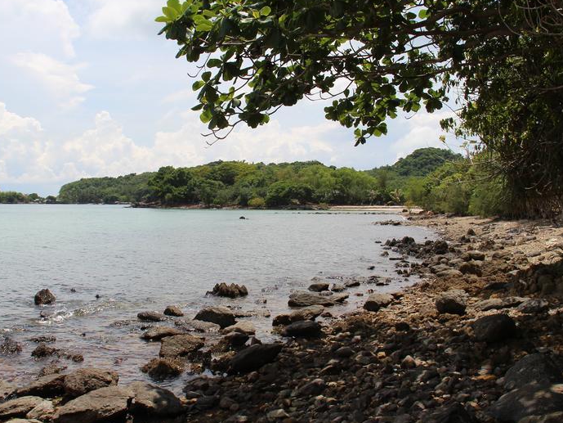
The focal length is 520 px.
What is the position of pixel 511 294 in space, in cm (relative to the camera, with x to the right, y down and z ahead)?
(491, 178, 1167)

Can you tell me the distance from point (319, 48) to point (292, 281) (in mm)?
15551

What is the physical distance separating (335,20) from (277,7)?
1.25 metres

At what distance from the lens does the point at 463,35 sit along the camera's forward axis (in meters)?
8.92

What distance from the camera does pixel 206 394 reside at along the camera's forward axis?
8.63 m

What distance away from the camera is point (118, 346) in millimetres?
12526

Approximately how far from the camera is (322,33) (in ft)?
25.6

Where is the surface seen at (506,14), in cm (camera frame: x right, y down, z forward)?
(356, -314, 869)

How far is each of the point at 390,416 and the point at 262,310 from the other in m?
10.6

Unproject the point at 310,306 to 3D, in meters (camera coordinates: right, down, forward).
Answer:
(0.86, 2.94, 16.27)

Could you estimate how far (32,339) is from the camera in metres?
13.0

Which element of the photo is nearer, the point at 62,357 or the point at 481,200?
the point at 62,357

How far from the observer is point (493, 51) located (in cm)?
1131

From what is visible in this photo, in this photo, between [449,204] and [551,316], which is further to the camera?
[449,204]

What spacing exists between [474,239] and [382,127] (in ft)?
90.0

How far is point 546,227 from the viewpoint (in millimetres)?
33221

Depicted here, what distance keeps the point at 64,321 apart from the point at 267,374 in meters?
9.05

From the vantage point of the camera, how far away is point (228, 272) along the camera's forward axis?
26.3m

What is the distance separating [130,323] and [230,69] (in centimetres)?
987

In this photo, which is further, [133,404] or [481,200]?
[481,200]

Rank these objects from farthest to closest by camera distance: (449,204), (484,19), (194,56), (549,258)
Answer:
(449,204)
(549,258)
(484,19)
(194,56)

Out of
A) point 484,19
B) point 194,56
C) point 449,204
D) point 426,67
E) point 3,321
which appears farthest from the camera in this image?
point 449,204

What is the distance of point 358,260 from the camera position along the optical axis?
99.7 ft
